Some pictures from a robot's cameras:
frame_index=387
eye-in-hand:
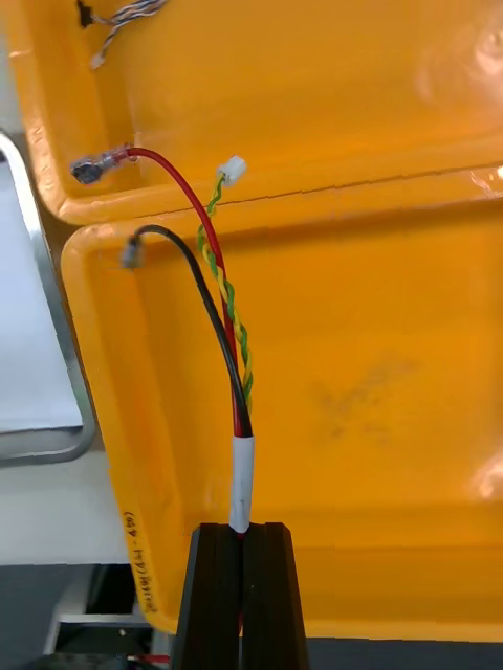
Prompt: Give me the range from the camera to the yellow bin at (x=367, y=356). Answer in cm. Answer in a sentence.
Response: The camera sees the yellow bin at (x=367, y=356) at a depth of 30.5 cm.

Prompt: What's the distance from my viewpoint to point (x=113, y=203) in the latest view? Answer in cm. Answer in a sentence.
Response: The distance between the lens and point (x=113, y=203) in the latest view is 23.6 cm.

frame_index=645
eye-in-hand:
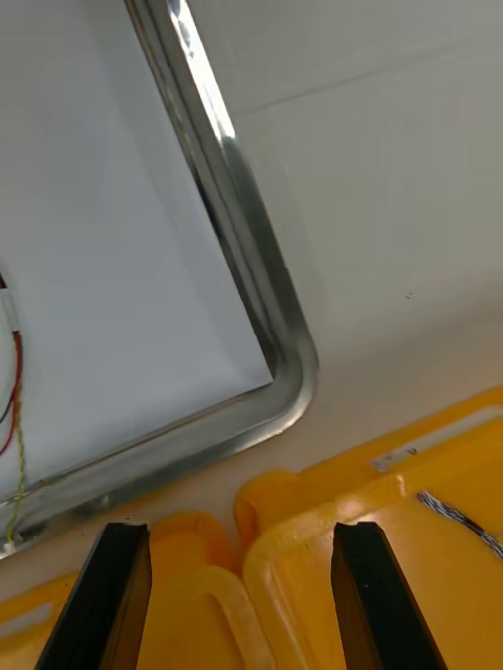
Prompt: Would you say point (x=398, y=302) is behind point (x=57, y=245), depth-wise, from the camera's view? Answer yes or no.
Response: Yes

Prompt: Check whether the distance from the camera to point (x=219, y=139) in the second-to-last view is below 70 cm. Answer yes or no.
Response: Yes

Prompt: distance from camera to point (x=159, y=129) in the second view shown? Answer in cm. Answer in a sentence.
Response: In camera coordinates, point (x=159, y=129) in the second view shown has a depth of 23.1 cm.

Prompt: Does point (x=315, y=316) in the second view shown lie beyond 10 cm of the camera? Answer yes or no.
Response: Yes

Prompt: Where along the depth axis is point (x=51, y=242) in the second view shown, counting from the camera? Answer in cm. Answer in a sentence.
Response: The camera is separated from point (x=51, y=242) in the second view shown by 22.9 cm.

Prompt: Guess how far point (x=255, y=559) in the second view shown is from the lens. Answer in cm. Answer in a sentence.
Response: The camera sees point (x=255, y=559) in the second view shown at a depth of 20.7 cm.

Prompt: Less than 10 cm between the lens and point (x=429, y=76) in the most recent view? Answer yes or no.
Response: No

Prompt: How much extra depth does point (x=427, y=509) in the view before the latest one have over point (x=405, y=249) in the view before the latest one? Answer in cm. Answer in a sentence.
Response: The additional distance from the camera to point (x=427, y=509) in the view before the latest one, beyond point (x=405, y=249) in the view before the latest one, is 4.5 cm.

